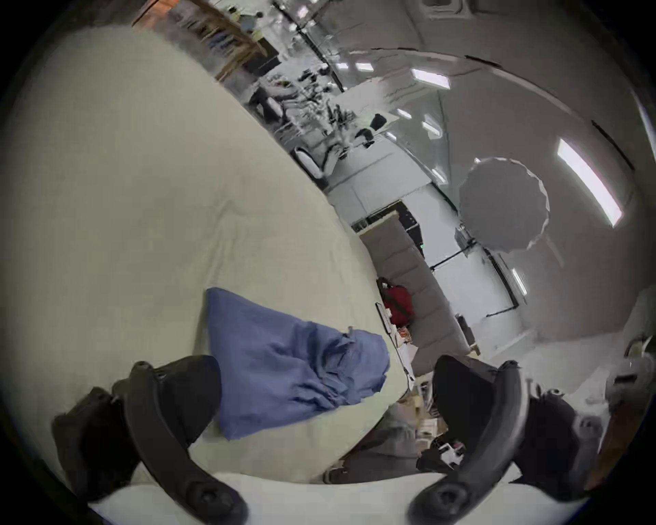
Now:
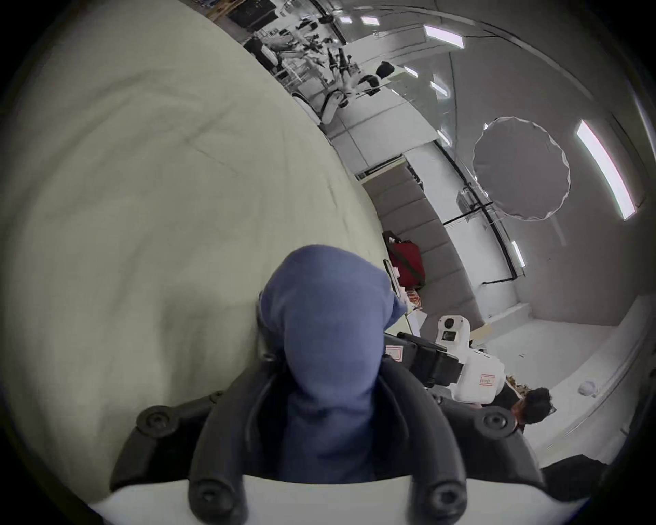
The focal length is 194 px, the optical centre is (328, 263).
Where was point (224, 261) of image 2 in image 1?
[283, 308]
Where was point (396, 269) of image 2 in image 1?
[388, 310]
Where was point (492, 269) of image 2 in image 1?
[494, 301]
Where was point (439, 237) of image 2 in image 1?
[426, 279]
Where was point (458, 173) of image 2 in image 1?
[454, 210]
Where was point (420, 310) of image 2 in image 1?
[411, 343]
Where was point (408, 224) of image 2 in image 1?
[399, 270]
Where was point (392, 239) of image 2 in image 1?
[385, 284]
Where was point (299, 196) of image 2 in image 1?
[310, 268]
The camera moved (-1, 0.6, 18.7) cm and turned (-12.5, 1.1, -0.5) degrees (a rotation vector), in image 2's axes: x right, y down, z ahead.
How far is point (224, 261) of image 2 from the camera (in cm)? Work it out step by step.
Same point in image 1: (283, 308)
Lens distortion: too large to triangulate
Depth ≈ 10.9 cm
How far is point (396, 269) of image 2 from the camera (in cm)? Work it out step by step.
Same point in image 1: (388, 310)
Lens distortion: small
Without the rotation = (388, 310) rotated by (12.5, -1.1, 0.5) degrees = (382, 267)
Shift in x = 382 - 396 = -14 px
Pixels from centre = 382 - 328 = 54 px
Depth = (focal length * move right - pixels from centre * move ahead) / shift = (194 * (-1) - 54 * 18.7) / (-14) = (-194 - 1009.8) / (-14) = -1203.8 / (-14) = 86.0 cm
